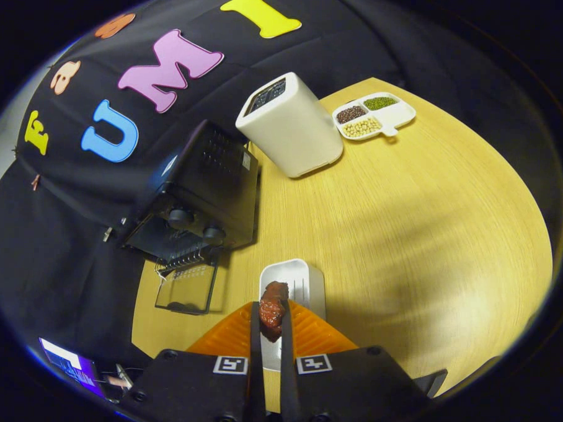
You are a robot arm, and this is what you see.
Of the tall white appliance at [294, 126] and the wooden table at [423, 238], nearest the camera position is the wooden table.
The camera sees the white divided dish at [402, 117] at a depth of 28 cm.
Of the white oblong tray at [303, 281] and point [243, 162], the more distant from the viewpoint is point [243, 162].
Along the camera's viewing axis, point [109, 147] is 63 cm out.
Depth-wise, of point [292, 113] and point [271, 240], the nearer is point [292, 113].
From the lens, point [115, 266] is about 77 cm away.
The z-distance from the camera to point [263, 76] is 54 cm.
